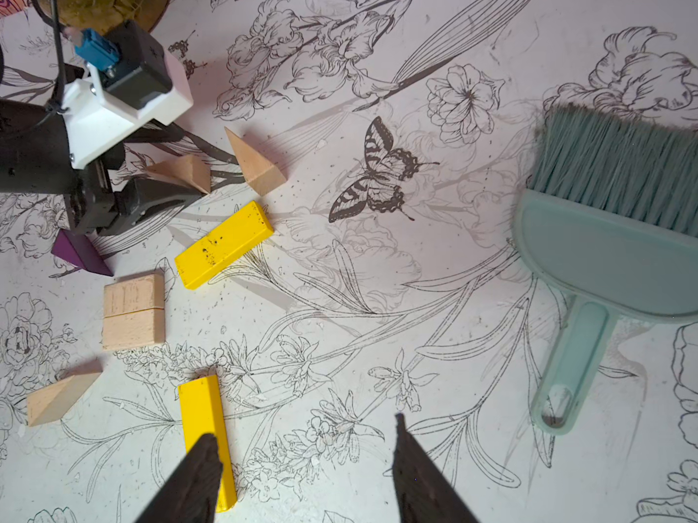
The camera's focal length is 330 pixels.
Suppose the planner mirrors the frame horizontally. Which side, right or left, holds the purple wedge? Right.
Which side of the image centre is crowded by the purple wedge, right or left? Left.
